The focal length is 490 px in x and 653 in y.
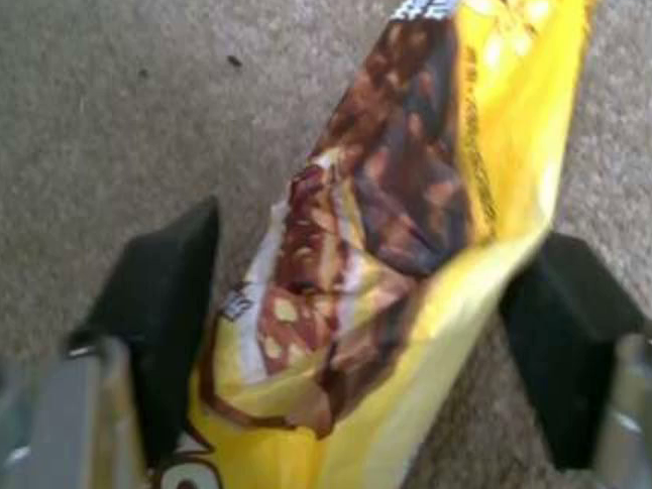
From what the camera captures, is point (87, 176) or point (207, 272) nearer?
point (207, 272)

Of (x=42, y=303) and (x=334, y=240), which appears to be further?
(x=42, y=303)

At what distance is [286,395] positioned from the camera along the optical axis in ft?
0.277

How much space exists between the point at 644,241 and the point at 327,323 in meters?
0.102

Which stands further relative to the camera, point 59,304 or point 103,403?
point 59,304

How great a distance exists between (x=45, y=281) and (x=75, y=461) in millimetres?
101

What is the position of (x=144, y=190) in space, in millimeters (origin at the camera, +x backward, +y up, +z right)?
(-152, 13, -58)

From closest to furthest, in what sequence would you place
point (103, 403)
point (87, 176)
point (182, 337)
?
point (103, 403) → point (182, 337) → point (87, 176)

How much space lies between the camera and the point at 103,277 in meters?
0.144

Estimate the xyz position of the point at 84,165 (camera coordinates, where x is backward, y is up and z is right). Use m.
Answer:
(-0.156, 0.019, -0.079)

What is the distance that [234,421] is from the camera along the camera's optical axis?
0.084 meters

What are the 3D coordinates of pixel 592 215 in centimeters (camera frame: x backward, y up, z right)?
(-14.2, 0.6, 7.6)

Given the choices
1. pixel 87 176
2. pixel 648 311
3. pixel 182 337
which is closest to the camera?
pixel 182 337

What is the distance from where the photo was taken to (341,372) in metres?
0.088

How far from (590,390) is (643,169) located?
0.083 meters

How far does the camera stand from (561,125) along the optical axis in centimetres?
10.2

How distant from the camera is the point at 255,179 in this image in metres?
0.151

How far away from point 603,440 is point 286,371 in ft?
0.182

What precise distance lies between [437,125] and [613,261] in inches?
2.76

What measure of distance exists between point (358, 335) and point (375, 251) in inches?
0.52

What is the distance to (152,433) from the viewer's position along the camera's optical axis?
82 mm

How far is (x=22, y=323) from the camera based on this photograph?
0.142m

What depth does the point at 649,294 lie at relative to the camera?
0.135 metres
